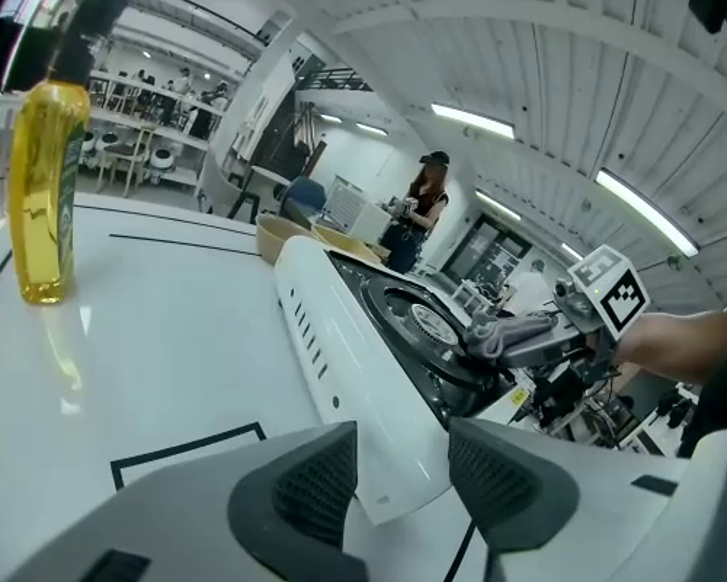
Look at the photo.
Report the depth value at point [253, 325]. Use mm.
224 millimetres.
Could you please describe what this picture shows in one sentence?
A wide-angle view from a gripper shows a white portable stove on a white table, with a bottle of yellow liquid to the left, another gripper holding a grey cloth to the right, and people in a large workshop behind.
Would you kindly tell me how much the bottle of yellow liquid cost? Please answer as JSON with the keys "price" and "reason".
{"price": null, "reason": "The photo doesn't show what the bottle cost, so I can't tell."}
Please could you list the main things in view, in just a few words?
Portable stove, bottle of yellow liquid, bowls, grey cloth, grippers, table, people, ceiling lights.
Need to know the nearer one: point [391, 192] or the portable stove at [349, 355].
The portable stove at [349, 355].
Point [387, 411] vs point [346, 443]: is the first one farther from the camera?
Yep.
